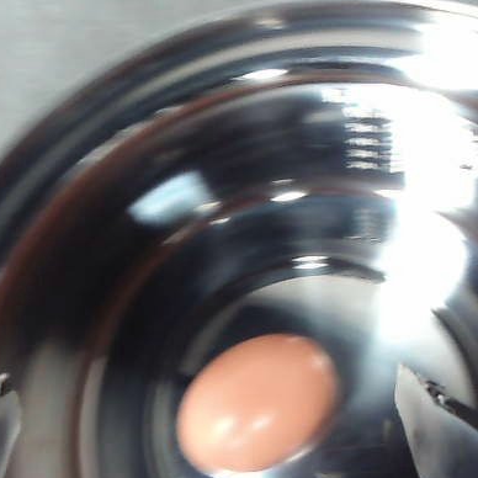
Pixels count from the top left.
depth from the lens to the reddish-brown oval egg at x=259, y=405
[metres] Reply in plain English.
In camera coordinates, the reddish-brown oval egg at x=259, y=405 has a depth of 0.185 m.

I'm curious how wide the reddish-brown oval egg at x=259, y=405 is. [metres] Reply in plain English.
The width of the reddish-brown oval egg at x=259, y=405 is 0.042 m.

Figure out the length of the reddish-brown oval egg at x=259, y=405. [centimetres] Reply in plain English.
The true length of the reddish-brown oval egg at x=259, y=405, not its pixel size, is 6.2 cm.

